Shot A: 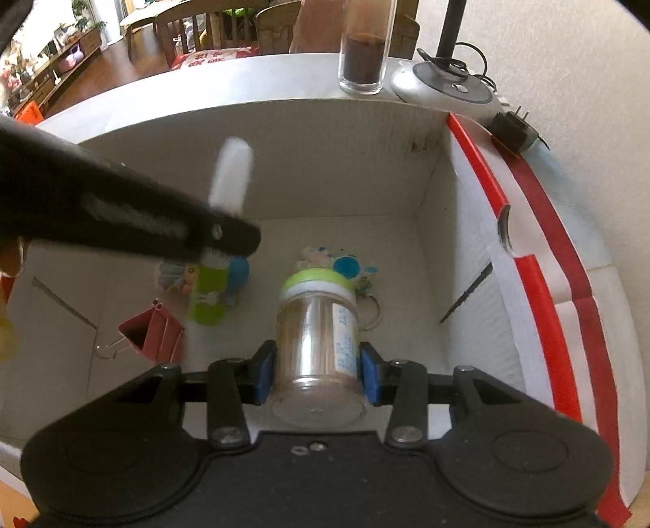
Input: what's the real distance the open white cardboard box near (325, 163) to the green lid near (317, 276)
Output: 0.106 m
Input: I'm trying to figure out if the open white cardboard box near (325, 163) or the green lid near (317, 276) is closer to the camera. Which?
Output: the green lid
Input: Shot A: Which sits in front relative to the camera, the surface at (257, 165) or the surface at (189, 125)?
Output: the surface at (189, 125)
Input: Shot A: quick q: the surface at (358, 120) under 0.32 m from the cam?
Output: yes
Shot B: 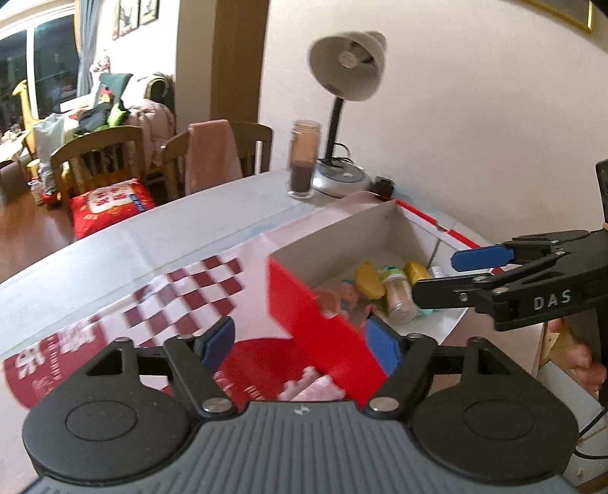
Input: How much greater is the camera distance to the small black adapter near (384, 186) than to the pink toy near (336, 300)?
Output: 0.312 m
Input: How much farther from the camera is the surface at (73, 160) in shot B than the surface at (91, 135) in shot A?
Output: 0.933 m
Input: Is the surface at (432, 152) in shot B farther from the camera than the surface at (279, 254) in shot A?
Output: yes
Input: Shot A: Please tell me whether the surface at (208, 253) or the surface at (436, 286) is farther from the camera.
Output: the surface at (436, 286)
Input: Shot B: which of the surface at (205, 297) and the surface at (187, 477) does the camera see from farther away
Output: the surface at (205, 297)
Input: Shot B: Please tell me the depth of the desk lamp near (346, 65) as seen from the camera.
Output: 0.439 m
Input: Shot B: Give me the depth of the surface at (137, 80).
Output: 1.567 m
